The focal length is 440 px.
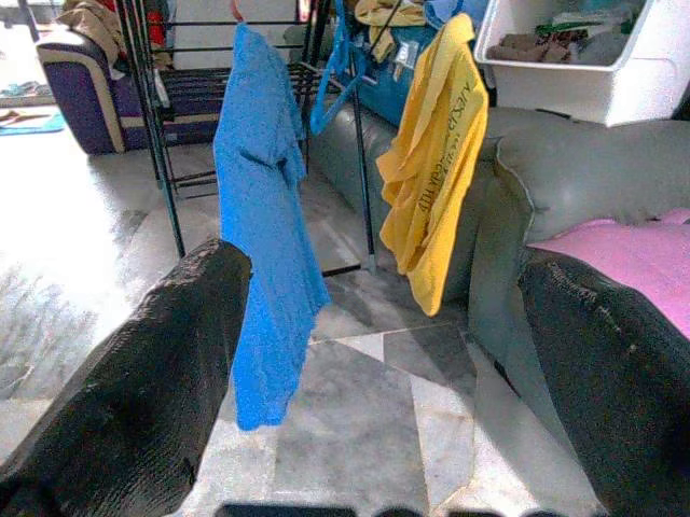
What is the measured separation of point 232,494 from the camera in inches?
31.09

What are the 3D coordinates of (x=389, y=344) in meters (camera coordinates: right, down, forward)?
(0.113, 0.229, 1.094)

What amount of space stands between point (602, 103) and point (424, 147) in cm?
39.8

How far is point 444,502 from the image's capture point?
79.8cm

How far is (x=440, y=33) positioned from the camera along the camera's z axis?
72.8 cm

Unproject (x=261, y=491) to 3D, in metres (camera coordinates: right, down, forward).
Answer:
(-0.151, 0.437, 0.797)

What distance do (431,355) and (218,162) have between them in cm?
72.8

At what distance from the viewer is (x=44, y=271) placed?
1.29 m

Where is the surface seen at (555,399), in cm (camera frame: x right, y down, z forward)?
(4.2, 2.9, 8.6)

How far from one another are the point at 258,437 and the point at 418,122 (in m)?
0.69

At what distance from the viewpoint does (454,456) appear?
86.7cm

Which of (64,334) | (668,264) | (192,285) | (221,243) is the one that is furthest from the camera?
(64,334)

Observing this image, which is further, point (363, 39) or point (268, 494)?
point (363, 39)

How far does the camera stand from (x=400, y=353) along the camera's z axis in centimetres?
106.9

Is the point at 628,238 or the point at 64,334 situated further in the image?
the point at 64,334

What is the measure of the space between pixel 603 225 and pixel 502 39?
1.659 feet

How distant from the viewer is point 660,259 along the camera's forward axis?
28.48 inches

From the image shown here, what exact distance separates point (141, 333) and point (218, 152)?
529mm

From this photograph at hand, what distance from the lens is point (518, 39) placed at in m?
0.99

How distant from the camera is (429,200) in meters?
0.83

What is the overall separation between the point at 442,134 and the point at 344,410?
1.969ft

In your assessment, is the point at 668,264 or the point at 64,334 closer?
the point at 668,264

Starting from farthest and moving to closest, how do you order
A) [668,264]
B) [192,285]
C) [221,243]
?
[668,264] > [221,243] > [192,285]
